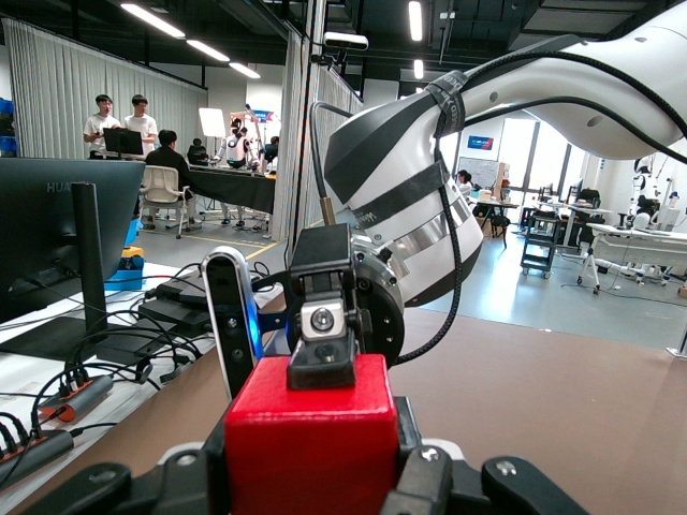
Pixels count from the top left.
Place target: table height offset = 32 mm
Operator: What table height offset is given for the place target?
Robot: 32 mm
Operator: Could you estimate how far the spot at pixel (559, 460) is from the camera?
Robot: 67.1 centimeters
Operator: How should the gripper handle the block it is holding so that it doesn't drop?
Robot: Keep a firm, steady grip
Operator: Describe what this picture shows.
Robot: A robot arm's gripper holds a block over a brown tabletop in a large workspace, with a monitor and tangled cables to the left and people in the background.
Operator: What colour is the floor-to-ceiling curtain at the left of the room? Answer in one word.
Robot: White
